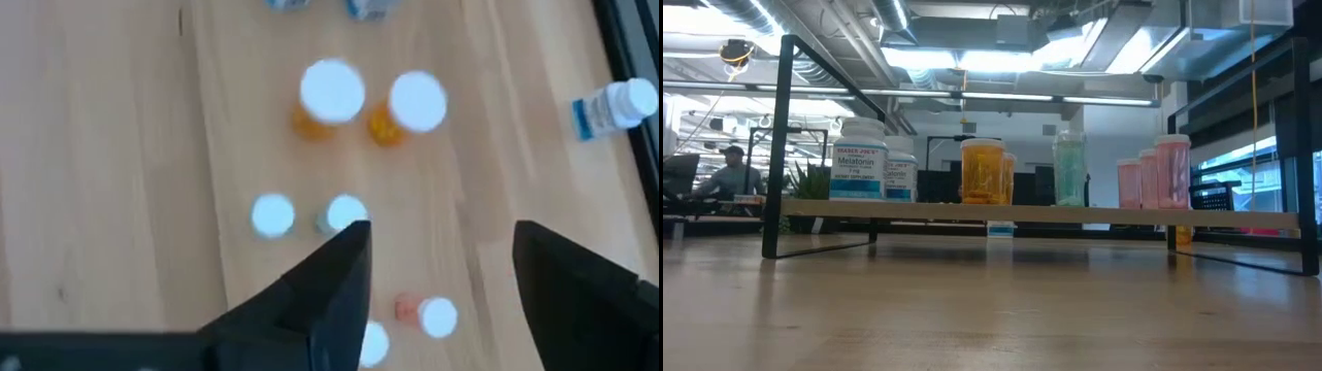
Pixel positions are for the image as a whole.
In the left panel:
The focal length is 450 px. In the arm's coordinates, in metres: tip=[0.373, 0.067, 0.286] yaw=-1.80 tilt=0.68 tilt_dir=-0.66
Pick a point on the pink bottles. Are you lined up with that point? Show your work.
Pink bottles: at (430, 317)
Where the gripper would land if lowered straight down: (294, 275)
Gap right in the picture ≈ 0.082 m
Gap up in the picture ≈ -0.029 m
Picture right, in the arm's axes = (cos(yaw), sin(yaw)) = (cos(-1.80), sin(-1.80)) = (-0.227, -0.974)
Picture up, in the arm's axes = (-sin(yaw), cos(yaw)) = (0.974, -0.227)
Move = gap right × picture right + gap up × picture up = 0.082 × (-0.227, -0.974) + (-0.029) × (0.974, -0.227) = (-0.047, -0.073) m
Target = tip + move = (0.373, 0.067) + (-0.047, -0.073) = (0.326, -0.006) m
Distance to move = √((-0.047)² + (-0.073)²) = 0.087 m
Lined up (within 0.02 m)? 0.087 ≥ 0.02, so no
